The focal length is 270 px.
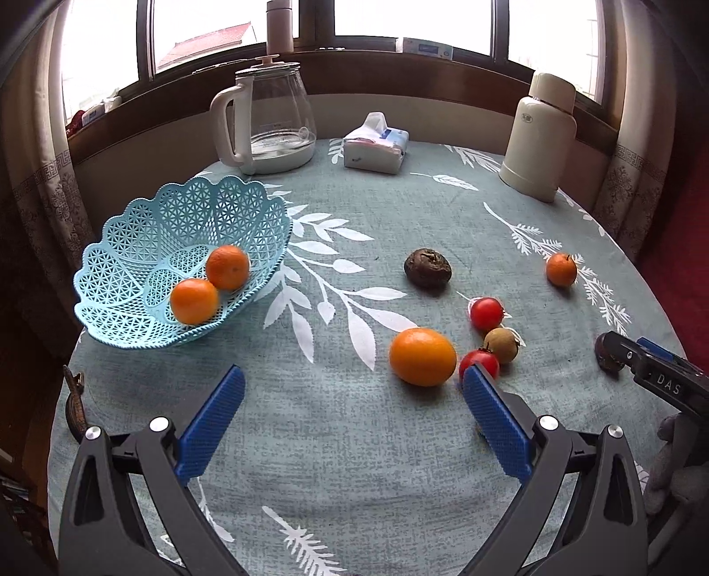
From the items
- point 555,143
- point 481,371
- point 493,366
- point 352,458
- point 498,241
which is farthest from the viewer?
point 555,143

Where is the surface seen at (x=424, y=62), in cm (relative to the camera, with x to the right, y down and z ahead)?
(17.0, -53.5, 45.6)

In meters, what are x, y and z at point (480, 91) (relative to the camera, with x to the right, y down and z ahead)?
(0.326, -0.506, 0.497)

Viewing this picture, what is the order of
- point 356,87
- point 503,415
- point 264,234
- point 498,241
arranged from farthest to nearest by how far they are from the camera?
1. point 356,87
2. point 498,241
3. point 264,234
4. point 503,415

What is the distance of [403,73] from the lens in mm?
479

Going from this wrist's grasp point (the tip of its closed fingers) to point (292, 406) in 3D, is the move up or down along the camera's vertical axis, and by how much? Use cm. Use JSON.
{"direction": "down", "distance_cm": 3.9}

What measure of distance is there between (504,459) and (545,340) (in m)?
0.178

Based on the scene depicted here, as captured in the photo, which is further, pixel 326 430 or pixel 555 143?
pixel 555 143

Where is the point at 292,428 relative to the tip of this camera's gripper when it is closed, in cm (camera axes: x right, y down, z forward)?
(-3.6, 5.0, 1.8)

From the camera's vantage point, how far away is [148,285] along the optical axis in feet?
0.722

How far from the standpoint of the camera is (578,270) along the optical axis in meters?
0.264

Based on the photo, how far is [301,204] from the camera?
326 millimetres

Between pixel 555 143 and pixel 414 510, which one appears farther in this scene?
pixel 555 143

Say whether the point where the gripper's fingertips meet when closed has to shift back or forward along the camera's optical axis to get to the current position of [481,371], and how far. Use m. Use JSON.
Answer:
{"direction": "back", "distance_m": 0.032}

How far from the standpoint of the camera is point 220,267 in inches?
8.11

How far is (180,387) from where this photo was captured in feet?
0.520

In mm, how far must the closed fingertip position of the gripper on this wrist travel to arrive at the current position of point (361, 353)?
62

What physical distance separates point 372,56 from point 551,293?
23.67 inches

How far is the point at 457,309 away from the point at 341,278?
0.105 m

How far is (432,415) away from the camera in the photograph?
15.6 cm

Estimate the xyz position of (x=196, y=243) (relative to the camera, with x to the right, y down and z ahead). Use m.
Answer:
(-0.172, -0.053, 0.265)

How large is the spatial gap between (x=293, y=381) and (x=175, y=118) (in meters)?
0.726

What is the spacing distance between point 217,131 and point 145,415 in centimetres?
36.7

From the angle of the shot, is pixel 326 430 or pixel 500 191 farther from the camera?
pixel 500 191

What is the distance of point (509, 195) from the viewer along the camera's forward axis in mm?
376

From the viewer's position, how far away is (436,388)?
0.559 feet

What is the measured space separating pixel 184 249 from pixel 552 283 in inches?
16.09
